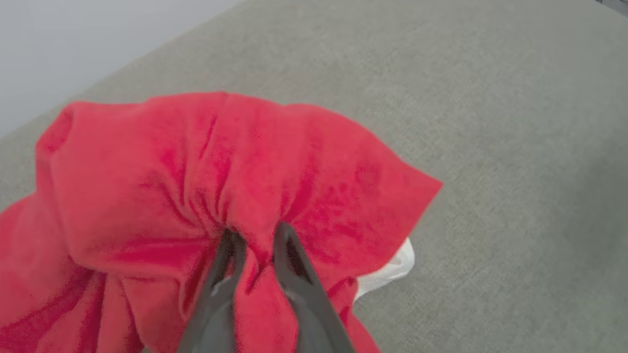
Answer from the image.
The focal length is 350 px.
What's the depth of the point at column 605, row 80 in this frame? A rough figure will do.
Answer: roughly 31 cm
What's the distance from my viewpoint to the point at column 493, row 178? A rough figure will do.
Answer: roughly 25 cm
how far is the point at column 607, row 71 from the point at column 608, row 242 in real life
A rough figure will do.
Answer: roughly 16 cm
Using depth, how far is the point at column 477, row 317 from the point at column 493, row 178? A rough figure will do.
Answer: roughly 9 cm
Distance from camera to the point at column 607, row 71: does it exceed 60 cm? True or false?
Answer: false
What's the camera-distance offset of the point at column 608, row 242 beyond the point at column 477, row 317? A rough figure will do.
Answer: roughly 3 cm
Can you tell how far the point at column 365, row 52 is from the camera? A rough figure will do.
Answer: roughly 30 cm
